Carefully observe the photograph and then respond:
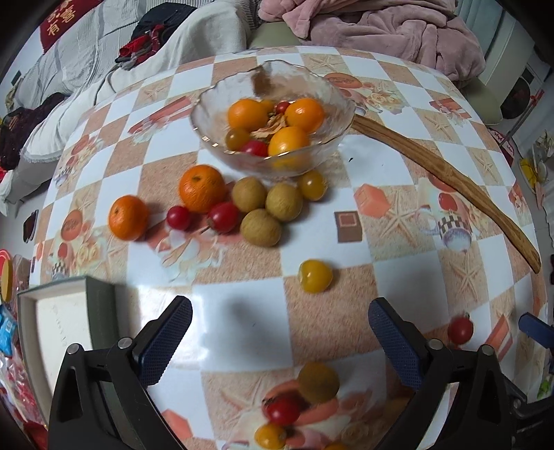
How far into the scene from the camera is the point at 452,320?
12.4 cm

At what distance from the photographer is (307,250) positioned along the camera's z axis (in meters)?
0.15

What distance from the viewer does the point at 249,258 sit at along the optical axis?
14.8 cm

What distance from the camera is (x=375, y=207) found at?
158 mm

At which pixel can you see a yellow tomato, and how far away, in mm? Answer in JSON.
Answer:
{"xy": [315, 280], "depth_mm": 126}

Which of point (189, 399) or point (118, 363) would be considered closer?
point (118, 363)

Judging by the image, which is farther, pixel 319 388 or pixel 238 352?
pixel 238 352

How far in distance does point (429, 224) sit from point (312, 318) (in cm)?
12.7

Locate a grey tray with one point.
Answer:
(100, 311)

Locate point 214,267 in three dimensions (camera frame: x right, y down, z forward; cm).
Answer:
(-4.6, 2.2, 14.7)

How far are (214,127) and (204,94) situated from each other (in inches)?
1.28

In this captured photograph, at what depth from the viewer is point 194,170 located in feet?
0.46

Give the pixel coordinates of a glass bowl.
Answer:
(215, 103)

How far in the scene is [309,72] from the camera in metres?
0.15

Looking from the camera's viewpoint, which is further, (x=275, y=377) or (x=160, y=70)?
(x=160, y=70)

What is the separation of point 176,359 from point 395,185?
0.744 ft

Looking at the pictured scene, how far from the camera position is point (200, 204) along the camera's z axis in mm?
142

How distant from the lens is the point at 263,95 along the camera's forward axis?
0.19 meters

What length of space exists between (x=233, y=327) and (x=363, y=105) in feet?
0.86

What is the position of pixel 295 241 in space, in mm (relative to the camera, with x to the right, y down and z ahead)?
(12, 4, 151)

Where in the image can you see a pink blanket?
[381,27]
